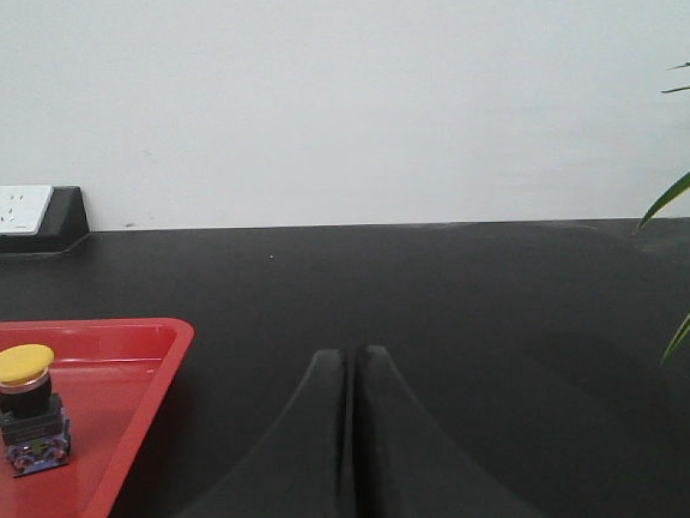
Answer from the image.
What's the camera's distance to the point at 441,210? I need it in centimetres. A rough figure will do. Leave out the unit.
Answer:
87
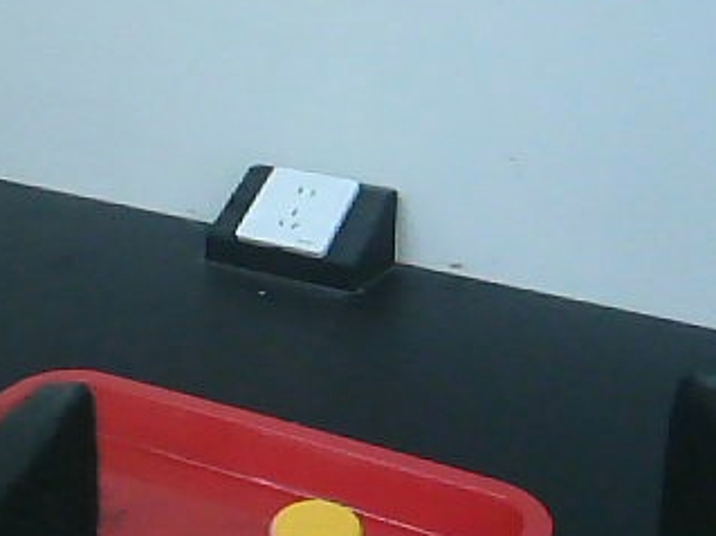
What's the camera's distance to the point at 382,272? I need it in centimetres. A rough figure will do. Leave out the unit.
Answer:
98
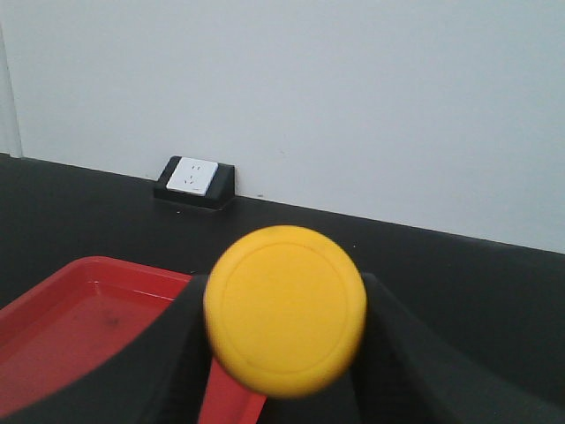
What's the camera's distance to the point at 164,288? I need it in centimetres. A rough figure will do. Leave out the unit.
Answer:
60
